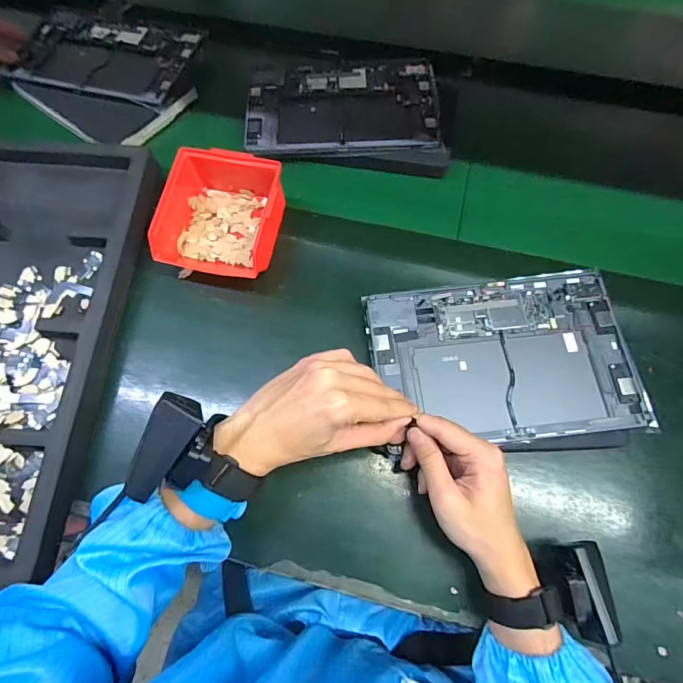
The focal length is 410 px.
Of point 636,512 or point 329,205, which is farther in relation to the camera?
point 329,205

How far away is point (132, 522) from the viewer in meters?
0.29

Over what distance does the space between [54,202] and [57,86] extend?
21.0 cm

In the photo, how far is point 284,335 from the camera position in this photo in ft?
1.51

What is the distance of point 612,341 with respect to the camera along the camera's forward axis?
0.43 meters

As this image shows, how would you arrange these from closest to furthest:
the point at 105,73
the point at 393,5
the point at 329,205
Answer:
1. the point at 329,205
2. the point at 105,73
3. the point at 393,5

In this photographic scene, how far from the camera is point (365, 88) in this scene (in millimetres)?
565

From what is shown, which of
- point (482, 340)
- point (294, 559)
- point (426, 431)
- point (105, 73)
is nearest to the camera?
point (426, 431)

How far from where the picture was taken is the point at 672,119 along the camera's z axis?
2.564 feet

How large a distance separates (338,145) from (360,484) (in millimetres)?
415

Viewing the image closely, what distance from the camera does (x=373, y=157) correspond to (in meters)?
0.53

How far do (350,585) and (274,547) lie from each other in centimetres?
7.9

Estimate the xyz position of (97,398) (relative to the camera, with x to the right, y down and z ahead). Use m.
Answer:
(-0.255, 0.059, 0.427)

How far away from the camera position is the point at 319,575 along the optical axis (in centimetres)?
37.7

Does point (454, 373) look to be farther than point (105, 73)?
No

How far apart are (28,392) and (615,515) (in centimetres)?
59.2

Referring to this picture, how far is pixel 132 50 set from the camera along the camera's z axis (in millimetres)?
596

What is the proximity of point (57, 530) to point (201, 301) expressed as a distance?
0.850 feet

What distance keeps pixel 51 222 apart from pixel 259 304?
26.7cm

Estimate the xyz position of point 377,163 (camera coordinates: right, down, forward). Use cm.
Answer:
(4.6, -23.0, 52.8)

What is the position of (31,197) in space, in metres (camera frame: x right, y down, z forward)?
(-0.372, -0.173, 0.493)

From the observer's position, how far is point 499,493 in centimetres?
33.1

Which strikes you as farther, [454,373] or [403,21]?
[403,21]
